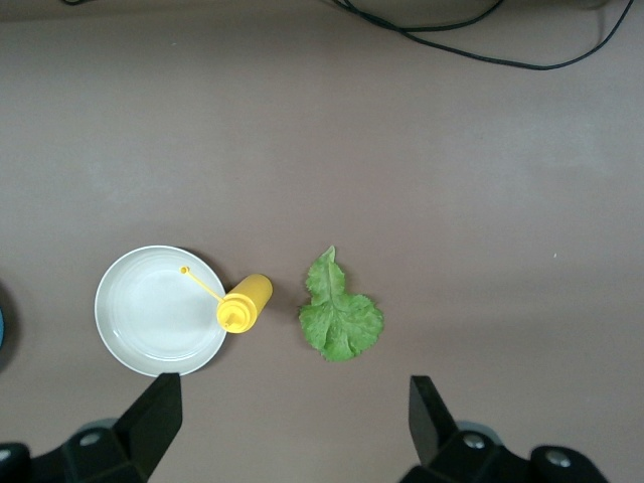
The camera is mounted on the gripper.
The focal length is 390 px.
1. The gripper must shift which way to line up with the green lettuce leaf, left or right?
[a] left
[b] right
[b]
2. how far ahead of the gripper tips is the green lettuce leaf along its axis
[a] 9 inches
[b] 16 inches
[b]
